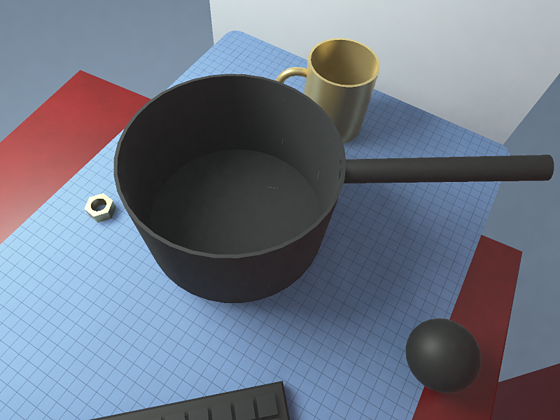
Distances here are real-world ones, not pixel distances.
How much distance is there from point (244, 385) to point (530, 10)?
621 mm

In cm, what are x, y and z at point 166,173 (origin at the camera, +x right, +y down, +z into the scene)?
(-12.8, -4.1, 46.9)

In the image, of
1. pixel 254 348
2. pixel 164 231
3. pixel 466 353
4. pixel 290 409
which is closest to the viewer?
pixel 466 353

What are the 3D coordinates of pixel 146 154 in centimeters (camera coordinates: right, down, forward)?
(-13.4, -5.6, 41.6)

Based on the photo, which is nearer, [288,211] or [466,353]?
[466,353]

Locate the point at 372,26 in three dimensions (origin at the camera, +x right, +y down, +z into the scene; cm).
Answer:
(15.9, -31.3, 71.0)

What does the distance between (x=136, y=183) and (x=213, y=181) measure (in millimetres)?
97

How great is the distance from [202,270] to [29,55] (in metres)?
1.74

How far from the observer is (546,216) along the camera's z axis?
1382 mm

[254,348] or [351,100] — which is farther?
[351,100]

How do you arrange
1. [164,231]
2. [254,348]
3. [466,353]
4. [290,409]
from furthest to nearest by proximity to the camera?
1. [164,231]
2. [254,348]
3. [290,409]
4. [466,353]

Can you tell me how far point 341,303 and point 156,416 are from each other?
7.70 inches

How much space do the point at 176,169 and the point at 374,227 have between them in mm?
236

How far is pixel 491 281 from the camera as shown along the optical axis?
17.27 inches

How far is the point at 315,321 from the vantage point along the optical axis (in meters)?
0.41

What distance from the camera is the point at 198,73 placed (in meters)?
0.57

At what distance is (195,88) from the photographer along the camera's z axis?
413 mm

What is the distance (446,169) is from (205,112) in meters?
0.25

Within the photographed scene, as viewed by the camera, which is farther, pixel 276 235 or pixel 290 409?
pixel 276 235

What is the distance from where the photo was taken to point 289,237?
448mm

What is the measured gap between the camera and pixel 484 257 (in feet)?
1.48

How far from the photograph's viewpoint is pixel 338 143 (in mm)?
377

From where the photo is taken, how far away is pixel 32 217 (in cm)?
44.9
